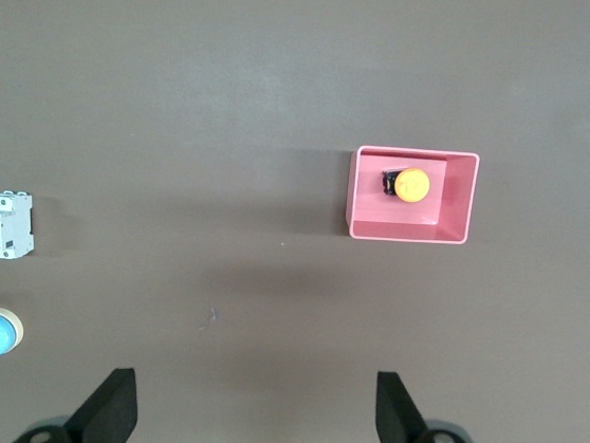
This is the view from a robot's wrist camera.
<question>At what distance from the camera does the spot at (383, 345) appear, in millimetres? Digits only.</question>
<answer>597</answer>
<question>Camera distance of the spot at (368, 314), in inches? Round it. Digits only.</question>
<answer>23</answer>
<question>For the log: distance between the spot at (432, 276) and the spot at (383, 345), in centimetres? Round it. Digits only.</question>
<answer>12</answer>
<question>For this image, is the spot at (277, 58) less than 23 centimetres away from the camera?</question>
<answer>no</answer>
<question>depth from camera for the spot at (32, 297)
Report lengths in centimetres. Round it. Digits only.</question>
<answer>55</answer>
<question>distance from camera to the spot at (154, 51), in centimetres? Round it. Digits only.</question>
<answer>50</answer>
